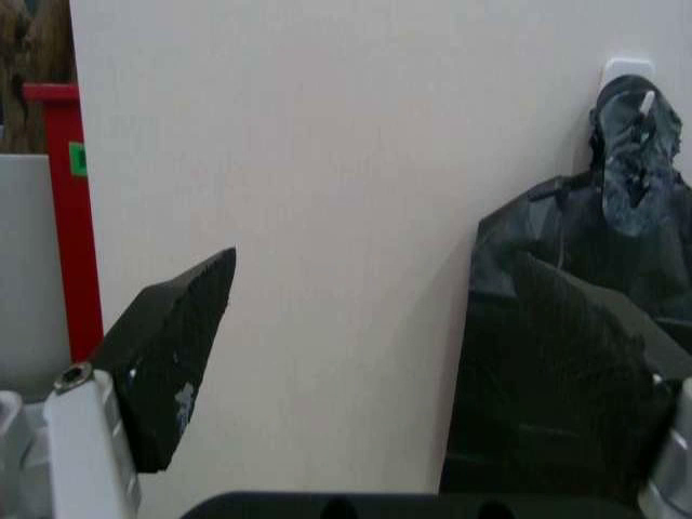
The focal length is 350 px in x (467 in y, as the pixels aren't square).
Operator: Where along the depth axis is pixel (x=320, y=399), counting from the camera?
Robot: approx. 483 mm
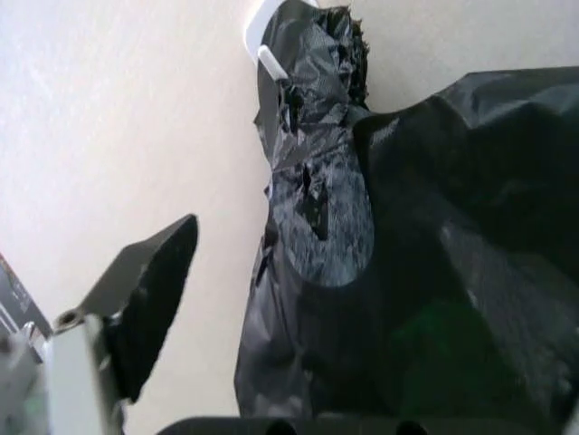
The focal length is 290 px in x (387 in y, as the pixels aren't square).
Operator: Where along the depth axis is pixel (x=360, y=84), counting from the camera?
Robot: approx. 156 mm
